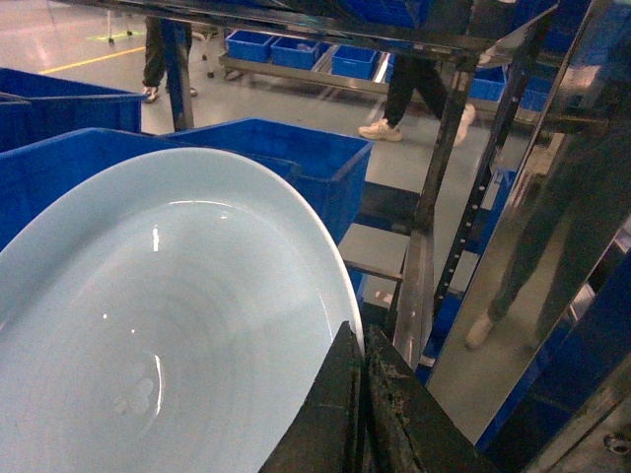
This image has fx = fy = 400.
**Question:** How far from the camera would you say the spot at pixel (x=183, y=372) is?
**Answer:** 13 centimeters.

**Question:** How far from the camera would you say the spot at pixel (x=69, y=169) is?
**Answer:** 57 centimeters.

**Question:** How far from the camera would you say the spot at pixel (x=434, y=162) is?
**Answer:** 90 centimeters.

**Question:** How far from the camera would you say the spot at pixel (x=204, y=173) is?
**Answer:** 15 centimeters.

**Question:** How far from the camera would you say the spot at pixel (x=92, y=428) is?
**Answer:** 13 centimeters.

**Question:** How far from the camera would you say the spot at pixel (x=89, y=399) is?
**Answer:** 14 centimeters.

